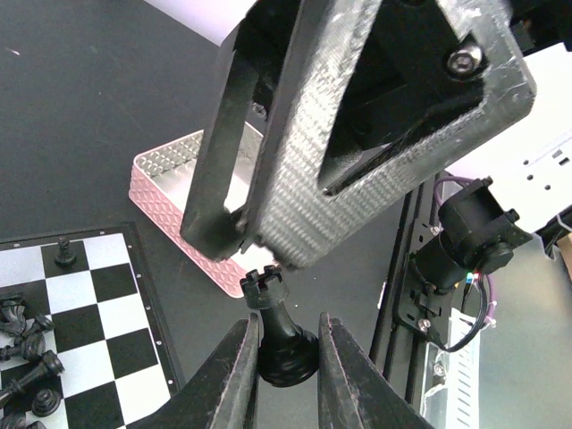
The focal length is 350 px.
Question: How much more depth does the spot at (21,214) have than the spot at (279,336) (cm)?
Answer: The spot at (21,214) is farther by 23.6 cm.

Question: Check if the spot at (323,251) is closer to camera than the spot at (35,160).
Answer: yes

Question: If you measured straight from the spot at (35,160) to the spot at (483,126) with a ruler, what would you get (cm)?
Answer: Around 41.2 cm.

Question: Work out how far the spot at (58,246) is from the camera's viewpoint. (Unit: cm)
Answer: Estimated at 29.5 cm.

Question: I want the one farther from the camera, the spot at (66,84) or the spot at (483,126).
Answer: The spot at (66,84) is the farther one.

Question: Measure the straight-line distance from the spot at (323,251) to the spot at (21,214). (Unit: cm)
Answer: I'd say 34.7 cm.

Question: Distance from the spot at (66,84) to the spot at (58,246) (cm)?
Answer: Just about 26.0 cm.

